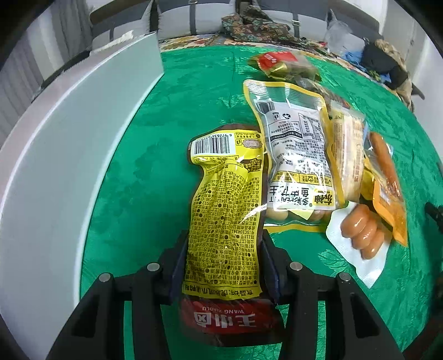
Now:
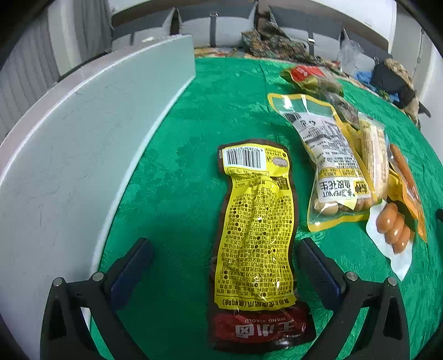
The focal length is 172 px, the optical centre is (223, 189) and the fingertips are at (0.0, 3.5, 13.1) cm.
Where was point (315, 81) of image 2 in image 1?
[284, 67]
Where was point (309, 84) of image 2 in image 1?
[276, 71]
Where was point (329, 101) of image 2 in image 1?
[303, 88]
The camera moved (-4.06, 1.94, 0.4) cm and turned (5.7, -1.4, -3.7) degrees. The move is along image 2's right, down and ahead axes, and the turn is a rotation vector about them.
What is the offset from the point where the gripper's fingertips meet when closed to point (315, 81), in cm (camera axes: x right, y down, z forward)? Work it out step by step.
Same point in image 1: (284, 67)
Lens distortion: too large to triangulate
Depth by eye ~ 20.0 cm
Right of the camera ~ 14.5 cm
Down from the camera ~ -17.2 cm
Offset = (right, down, depth) - fingertips = (14.5, -17.2, 20.0) - (0.0, 3.5, 13.1) = (14.5, -20.7, 6.9) cm
Is that point where the fingertips would close? no
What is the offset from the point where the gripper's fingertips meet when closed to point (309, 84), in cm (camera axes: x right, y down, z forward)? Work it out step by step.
Same point in image 1: (276, 71)
Lens distortion: too large to triangulate
Depth by eye ~ 20.5 cm
Right of the camera ~ 13.5 cm
Down from the camera ~ -16.5 cm
Offset = (right, down, depth) - fingertips = (13.5, -16.5, 20.5) - (0.0, 3.5, 13.1) = (13.5, -20.0, 7.4) cm
Is that point where the fingertips would close? no
